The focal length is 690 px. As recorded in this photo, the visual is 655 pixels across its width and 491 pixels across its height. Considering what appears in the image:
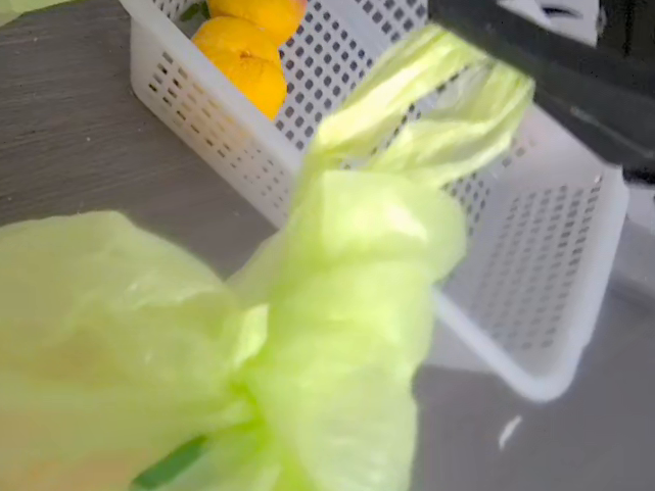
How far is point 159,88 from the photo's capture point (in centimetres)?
40.2

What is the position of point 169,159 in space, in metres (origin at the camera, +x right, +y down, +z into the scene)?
(-0.100, -0.049, 0.437)

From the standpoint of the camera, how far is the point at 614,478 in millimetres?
573

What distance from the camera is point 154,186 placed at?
425mm

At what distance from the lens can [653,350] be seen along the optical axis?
0.664 metres

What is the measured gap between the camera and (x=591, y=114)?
192 mm

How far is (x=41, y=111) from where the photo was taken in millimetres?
402

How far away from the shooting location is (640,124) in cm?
18.8

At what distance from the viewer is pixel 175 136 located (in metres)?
0.445

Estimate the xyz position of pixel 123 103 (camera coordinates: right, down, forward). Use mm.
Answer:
(-127, -81, 433)

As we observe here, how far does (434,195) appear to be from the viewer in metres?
0.139

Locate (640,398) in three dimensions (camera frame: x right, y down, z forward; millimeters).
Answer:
(286, 134, 628)
